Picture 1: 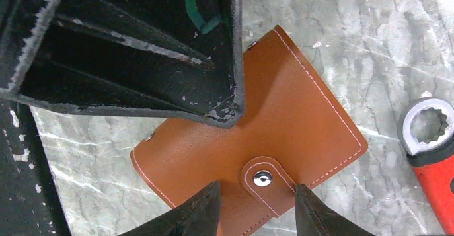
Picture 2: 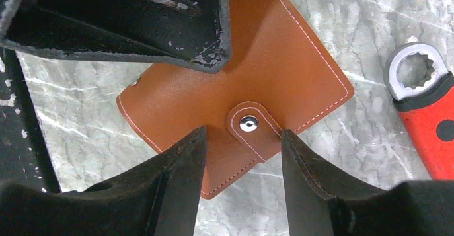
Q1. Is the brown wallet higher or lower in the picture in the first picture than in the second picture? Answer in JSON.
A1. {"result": "lower"}

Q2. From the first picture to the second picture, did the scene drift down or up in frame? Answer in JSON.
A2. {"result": "up"}

